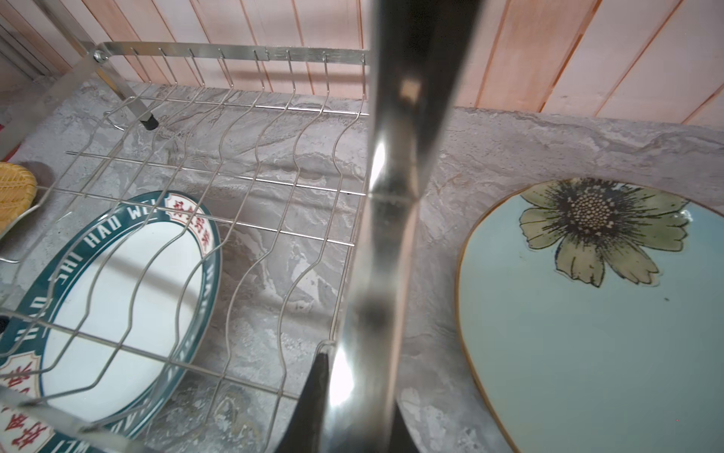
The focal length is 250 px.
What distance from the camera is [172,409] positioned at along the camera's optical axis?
0.179 meters

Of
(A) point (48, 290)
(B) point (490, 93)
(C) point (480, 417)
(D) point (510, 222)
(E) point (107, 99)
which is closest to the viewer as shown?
(C) point (480, 417)

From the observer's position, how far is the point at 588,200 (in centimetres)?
18.9

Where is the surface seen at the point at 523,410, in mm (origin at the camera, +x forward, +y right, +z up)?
(150, 107, -105)

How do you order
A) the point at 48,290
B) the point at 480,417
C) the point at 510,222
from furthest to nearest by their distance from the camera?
1. the point at 48,290
2. the point at 510,222
3. the point at 480,417

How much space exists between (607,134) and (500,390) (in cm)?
24.2

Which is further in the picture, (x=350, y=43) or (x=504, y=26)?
(x=350, y=43)

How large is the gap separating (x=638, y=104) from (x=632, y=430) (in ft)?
0.880

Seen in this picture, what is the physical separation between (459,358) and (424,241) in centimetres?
8.3

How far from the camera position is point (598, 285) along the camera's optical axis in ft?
0.556

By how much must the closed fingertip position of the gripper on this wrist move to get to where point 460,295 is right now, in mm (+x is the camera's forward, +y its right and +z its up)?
(69, 77, 6)

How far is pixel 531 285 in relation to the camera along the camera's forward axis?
175 millimetres

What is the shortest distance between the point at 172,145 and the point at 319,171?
0.210m

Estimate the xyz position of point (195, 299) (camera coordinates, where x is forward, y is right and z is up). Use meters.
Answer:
(0.205, -0.120, -0.058)

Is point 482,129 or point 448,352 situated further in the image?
point 482,129

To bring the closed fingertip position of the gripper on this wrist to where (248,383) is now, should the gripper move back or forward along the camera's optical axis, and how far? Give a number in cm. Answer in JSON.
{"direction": "forward", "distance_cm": 8.4}

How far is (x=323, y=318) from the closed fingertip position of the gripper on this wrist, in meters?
0.102

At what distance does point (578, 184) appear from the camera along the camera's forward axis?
189 millimetres

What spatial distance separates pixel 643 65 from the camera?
8.81 inches

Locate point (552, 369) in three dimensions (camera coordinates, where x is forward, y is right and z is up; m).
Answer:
(0.157, 0.130, -0.086)

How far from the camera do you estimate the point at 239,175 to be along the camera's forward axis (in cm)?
27.7

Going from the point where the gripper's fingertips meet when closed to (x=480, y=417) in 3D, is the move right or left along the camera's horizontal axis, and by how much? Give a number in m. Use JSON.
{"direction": "right", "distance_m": 0.084}

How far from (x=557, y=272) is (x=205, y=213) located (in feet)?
0.933

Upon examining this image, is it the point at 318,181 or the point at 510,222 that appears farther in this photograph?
the point at 318,181

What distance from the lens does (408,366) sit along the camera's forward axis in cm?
17.1

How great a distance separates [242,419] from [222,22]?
0.404 metres

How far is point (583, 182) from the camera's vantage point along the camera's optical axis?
0.189 metres
